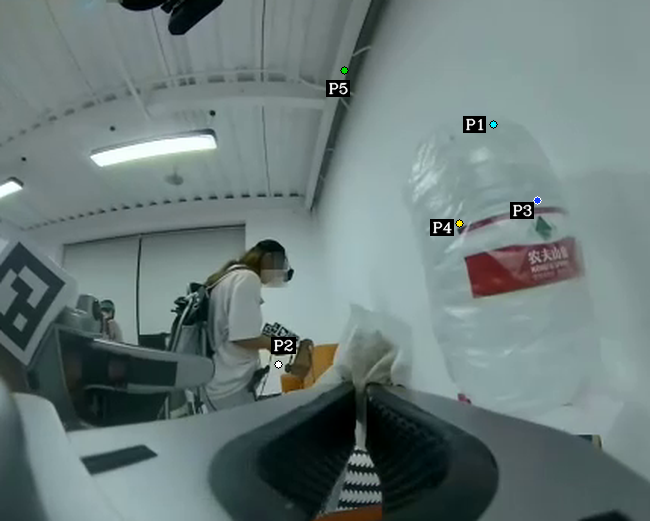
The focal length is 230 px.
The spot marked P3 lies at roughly 0.211 m from the camera.
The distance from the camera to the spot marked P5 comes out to 1.351 m.
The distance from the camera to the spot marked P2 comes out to 2.798 m.
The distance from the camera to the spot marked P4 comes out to 0.271 m.
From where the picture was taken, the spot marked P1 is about 0.259 m away.
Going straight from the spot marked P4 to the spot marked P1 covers 0.173 m.
